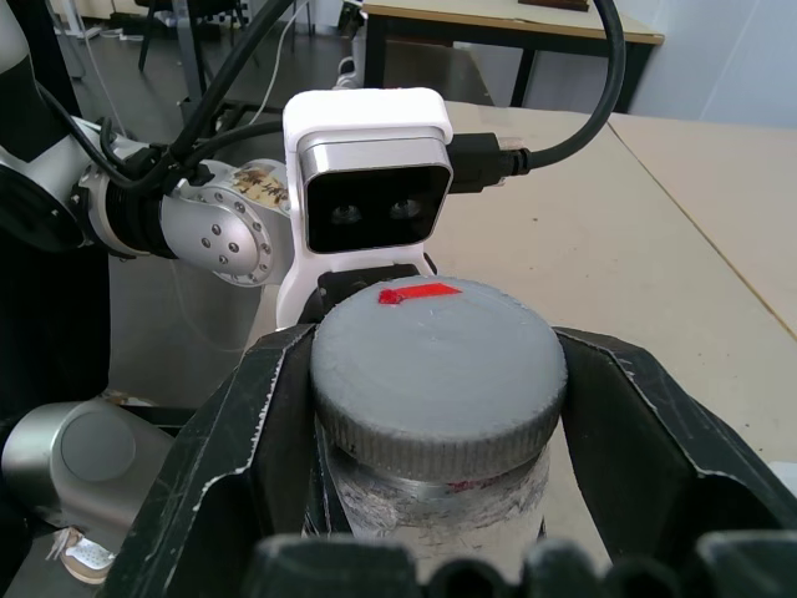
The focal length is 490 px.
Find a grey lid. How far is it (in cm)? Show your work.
Position in the image: (441, 389)
Endpoints: (313, 379), (565, 379)
Apparent span = 565 - 313 = 252 px
Real span ≈ 4.4 cm
Depth = focal length · real span / apparent span = 490 · 4.4 / 252 = 8.6 cm
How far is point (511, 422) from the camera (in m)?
0.08
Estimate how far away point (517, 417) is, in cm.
7.7
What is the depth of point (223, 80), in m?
0.16
